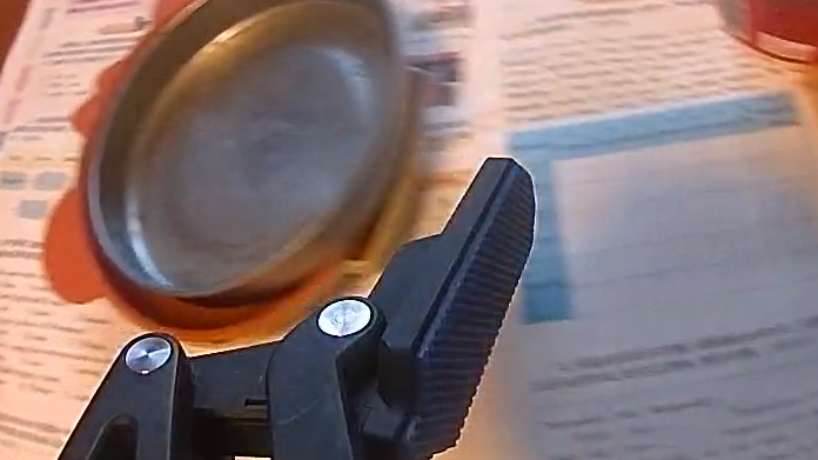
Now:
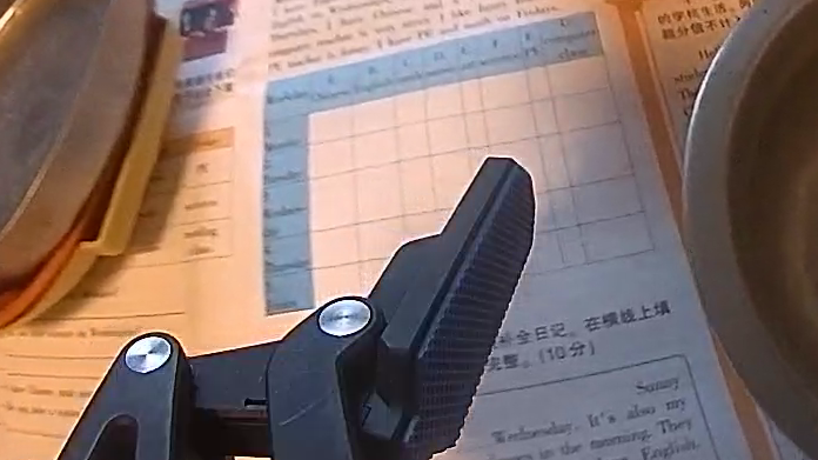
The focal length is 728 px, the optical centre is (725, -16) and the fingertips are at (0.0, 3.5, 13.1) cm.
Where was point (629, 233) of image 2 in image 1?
out of view
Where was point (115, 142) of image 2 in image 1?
[387, 179]
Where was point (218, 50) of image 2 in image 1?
[445, 101]
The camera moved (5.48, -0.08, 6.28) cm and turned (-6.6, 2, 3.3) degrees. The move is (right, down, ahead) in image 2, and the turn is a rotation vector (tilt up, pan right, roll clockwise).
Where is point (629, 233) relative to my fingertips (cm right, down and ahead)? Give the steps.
In image 1: out of view, so can't triangulate
Estimated depth ≈ 17.1 cm
Right of the camera ≈ -2.4 cm
Down from the camera ≈ 6.1 cm
Offset = (right, down, depth) - fingertips = (-2.4, 6.1, 17.1) - (0.0, 3.5, 13.1) = (-2.4, 2.6, 4.0) cm
Between the fingers? no
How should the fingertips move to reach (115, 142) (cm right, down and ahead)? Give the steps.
In image 1: (387, 179)
Lens distortion: too large to triangulate
Estimated depth ≈ 13.6 cm
Right of the camera ≈ -15.9 cm
Down from the camera ≈ 4.1 cm
Offset = (right, down, depth) - fingertips = (-15.9, 4.1, 13.6) - (0.0, 3.5, 13.1) = (-15.9, 0.6, 0.5) cm
Between the fingers? no
